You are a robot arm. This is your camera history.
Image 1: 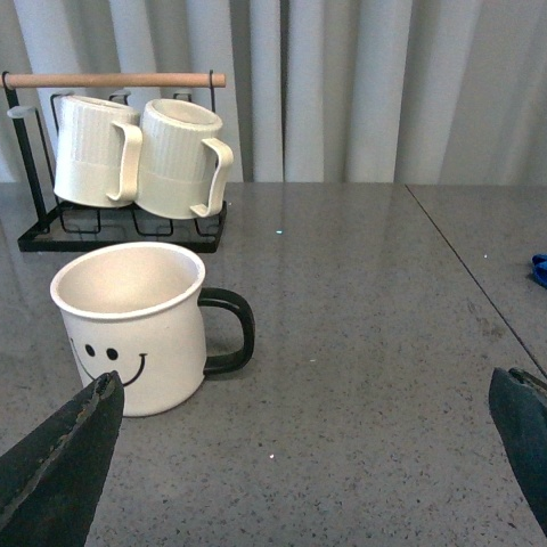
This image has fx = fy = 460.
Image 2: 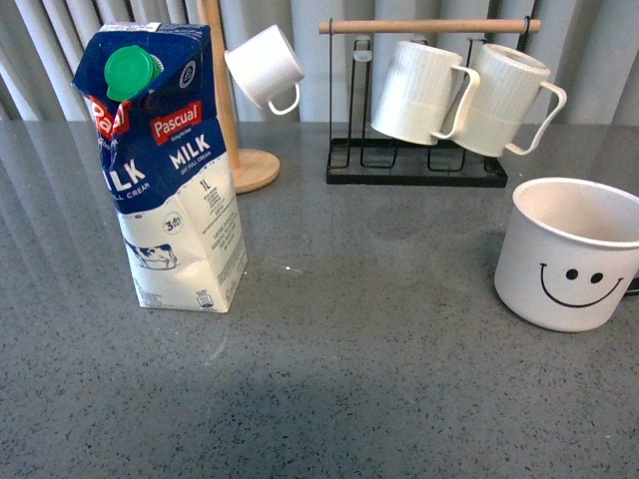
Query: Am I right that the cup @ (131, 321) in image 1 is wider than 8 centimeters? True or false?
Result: true
